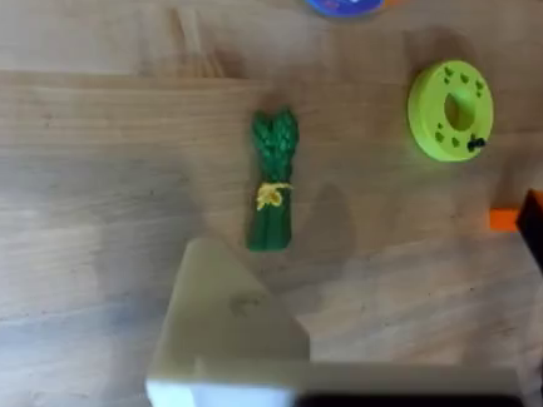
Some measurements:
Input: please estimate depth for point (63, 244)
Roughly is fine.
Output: 28 centimetres
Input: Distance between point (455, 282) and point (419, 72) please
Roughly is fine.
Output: 20 centimetres
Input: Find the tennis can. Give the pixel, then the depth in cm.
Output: not in frame
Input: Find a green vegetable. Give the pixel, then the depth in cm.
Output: (275, 180), 32 centimetres
